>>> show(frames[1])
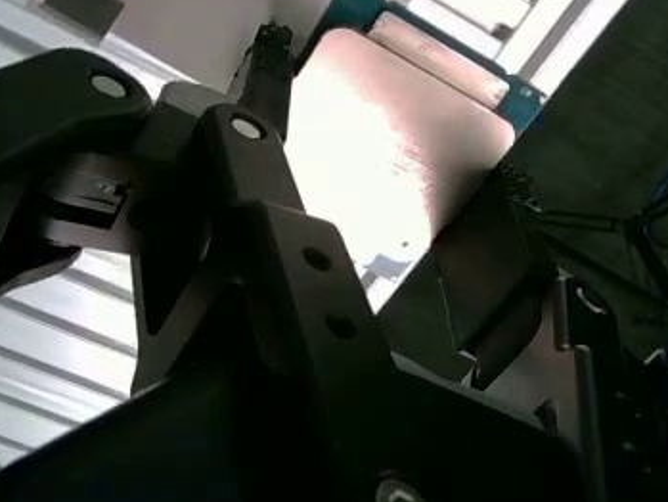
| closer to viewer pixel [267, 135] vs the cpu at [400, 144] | Pixel [267, 135] |
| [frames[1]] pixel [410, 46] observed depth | 133 millimeters |
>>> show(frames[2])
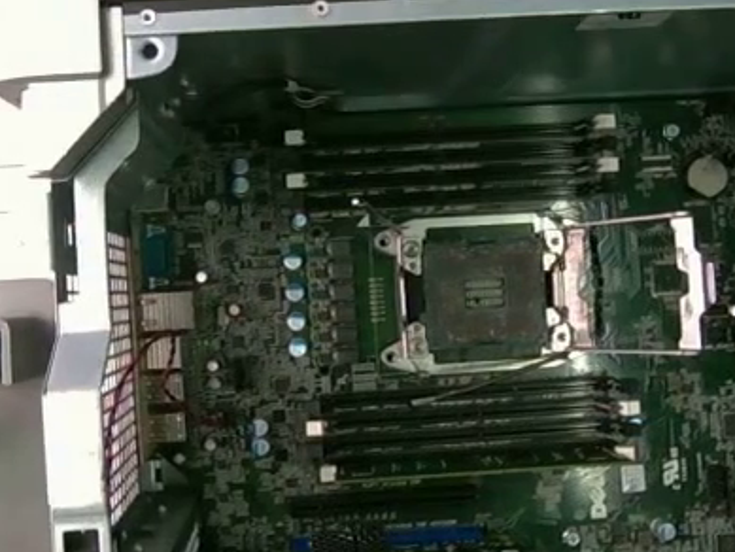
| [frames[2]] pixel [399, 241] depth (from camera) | 364 millimeters |
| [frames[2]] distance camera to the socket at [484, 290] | 369 millimeters |
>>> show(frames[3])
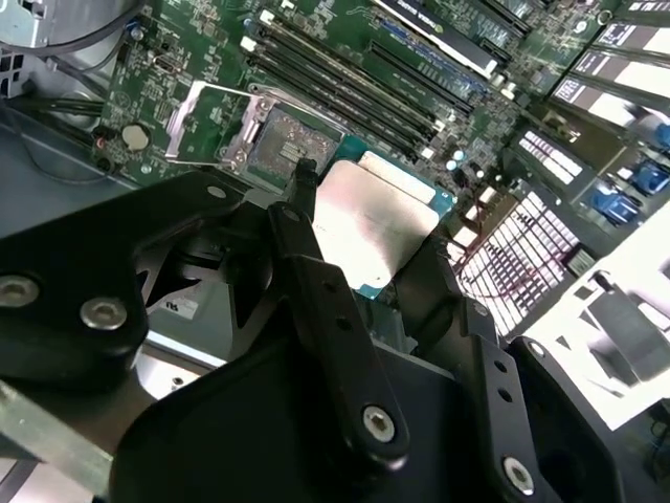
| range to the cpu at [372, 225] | 145 millimeters |
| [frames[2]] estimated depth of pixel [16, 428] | 360 millimeters |
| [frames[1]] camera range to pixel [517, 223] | 136 millimeters |
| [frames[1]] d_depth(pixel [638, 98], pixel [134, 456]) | 1204 millimeters |
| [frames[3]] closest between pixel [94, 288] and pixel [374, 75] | Pixel [94, 288] |
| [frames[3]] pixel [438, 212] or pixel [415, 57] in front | Pixel [438, 212] |
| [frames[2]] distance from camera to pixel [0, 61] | 206 millimeters |
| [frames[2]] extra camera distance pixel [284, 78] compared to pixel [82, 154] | 80 millimeters |
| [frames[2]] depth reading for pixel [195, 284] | 354 millimeters |
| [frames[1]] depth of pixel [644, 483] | 83 millimeters |
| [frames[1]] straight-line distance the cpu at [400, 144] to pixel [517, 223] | 26 millimeters |
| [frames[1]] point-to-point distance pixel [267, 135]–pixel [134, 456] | 55 millimeters |
